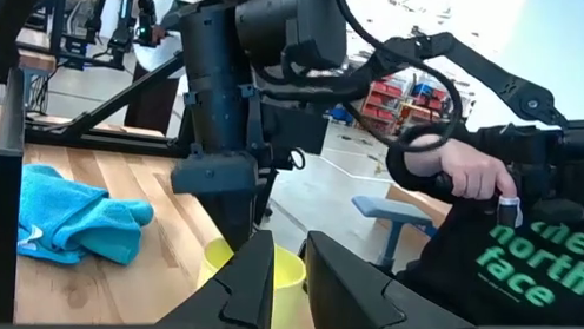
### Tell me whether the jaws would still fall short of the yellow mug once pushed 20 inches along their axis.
no

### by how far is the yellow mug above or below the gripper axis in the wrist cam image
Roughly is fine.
Just 5 inches down.

